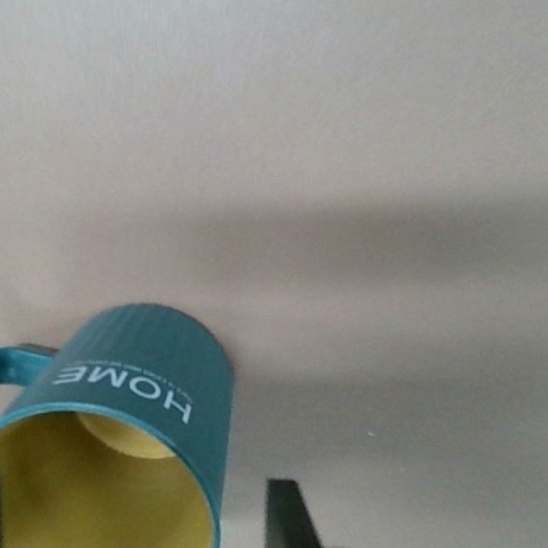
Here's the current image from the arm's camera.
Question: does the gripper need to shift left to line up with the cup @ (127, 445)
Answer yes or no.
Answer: Yes.

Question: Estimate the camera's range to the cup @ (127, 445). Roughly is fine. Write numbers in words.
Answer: Twenty-nine centimetres.

